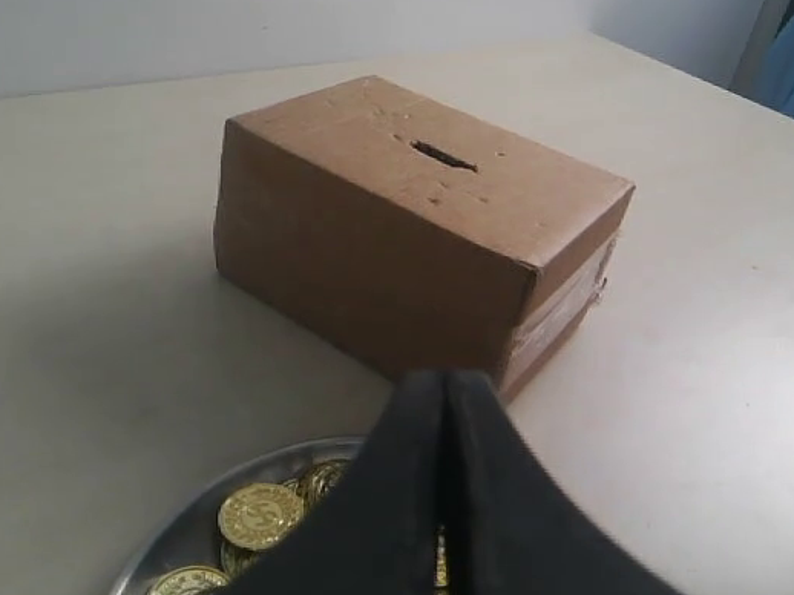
Q: In a 1x2 grid whose cells are indexed by decreasing x, which cell contains the silver plate at [189, 542], column 0 or column 1?
A: Column 1
Q: If this image were split down the middle into two tiles, which tile would lack the part of the silver plate at [189, 542], left or right?
A: Right
